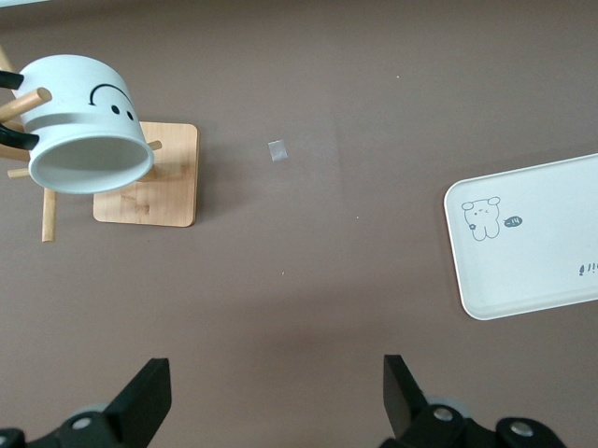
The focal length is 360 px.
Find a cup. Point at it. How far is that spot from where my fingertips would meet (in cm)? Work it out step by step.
Where the fingertips would meet: pixel (279, 364), depth ≈ 16.4 cm
Cup: pixel (94, 163), depth ≈ 36.0 cm
Forward = object depth - fingertip depth = 36.0 - 16.4 = 19.6 cm
Right of the fingertips ≈ -19.7 cm
Down from the fingertips ≈ -12.7 cm
Total distance = √(forward² + right² + down²) = √(19.6² + (-19.7)² + (-12.7)²) = 30.6 cm
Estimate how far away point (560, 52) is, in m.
0.546
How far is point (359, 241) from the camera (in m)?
0.566
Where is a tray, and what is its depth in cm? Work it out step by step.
Location: (524, 224)
Edge pixels: (518, 170), (544, 308)
Size in pixels = √((544 - 518)² + (308 - 170)²) = 140 px
Real size ≈ 21.8 cm
Distance = focal length × real size / size in pixels = 360 × 21.8 / 140 = 56.1 cm
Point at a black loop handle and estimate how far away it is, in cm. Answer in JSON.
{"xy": [15, 139], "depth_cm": 26.9}
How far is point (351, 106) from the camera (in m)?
0.558
